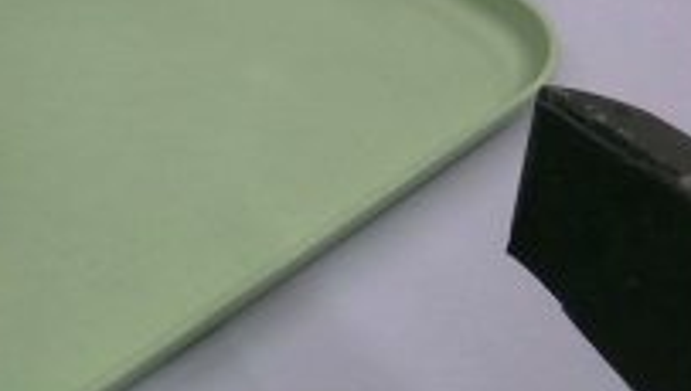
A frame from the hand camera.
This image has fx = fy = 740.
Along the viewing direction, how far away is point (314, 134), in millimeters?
I'd estimate 230 mm.
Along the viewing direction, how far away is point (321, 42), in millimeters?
I'd estimate 255 mm.
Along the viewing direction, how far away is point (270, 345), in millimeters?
I'd estimate 189 mm.
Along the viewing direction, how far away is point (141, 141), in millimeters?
I'd estimate 225 mm.
